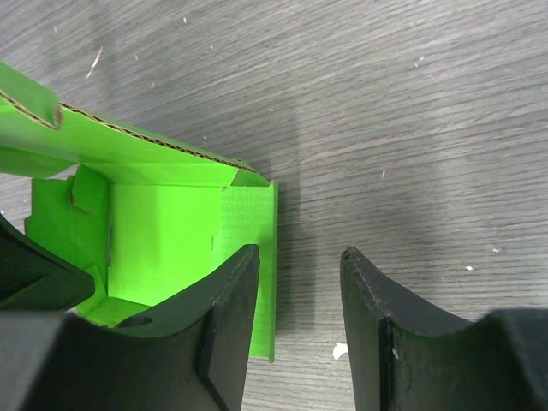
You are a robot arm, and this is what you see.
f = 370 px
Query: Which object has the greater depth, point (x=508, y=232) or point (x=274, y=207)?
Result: Point (x=274, y=207).
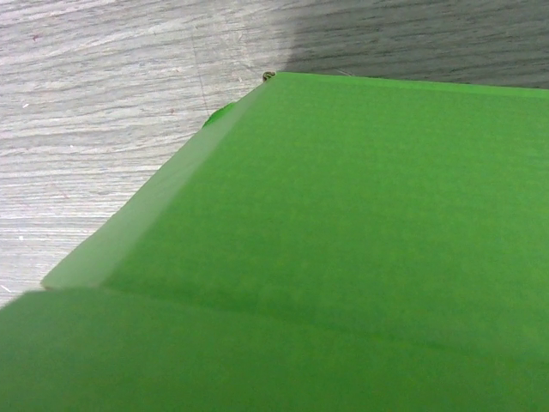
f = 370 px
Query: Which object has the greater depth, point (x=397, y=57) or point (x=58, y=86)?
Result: Point (x=58, y=86).
